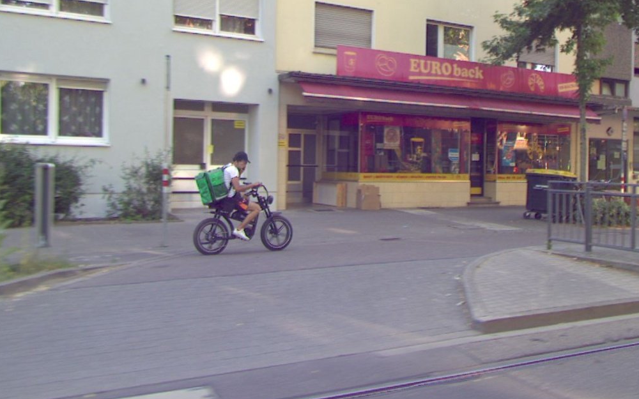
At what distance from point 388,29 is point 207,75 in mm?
5975

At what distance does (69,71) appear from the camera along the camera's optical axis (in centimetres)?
1490

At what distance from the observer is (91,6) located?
15.3m

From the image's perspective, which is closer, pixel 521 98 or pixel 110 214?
pixel 110 214

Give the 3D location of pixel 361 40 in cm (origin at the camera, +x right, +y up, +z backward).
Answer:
(126, 456, -1848)

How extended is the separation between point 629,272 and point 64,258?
693cm

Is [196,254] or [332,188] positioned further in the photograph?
[332,188]

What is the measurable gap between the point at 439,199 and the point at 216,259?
12661 mm

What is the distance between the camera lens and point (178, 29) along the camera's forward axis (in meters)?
15.8

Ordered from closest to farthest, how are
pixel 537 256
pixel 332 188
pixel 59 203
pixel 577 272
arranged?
pixel 577 272
pixel 537 256
pixel 59 203
pixel 332 188

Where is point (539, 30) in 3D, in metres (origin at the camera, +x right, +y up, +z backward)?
(6.03, 4.44, -16.70)

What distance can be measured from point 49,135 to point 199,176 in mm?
6805

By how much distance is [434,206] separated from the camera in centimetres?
1817

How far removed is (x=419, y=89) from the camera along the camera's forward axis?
18.2 metres

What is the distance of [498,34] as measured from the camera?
18.2 meters

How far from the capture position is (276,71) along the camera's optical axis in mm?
16853

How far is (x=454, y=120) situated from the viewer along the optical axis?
794 inches

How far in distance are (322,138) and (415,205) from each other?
425 cm

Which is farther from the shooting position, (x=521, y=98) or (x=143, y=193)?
(x=521, y=98)

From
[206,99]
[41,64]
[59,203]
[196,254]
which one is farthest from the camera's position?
[206,99]

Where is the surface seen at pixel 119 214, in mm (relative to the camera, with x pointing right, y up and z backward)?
(-4331, -298, -13973)

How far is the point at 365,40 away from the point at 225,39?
14.5 feet

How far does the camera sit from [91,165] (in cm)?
1506
